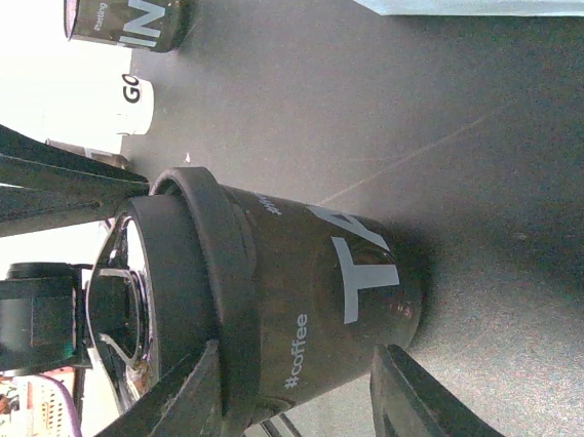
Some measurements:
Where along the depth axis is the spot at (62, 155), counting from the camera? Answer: Somewhere near 0.105 m.
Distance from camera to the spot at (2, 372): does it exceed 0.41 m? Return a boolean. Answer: False
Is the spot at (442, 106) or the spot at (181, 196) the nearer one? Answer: The spot at (181, 196), it seems.
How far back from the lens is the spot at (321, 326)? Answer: It's roughly 0.113 m from the lens.
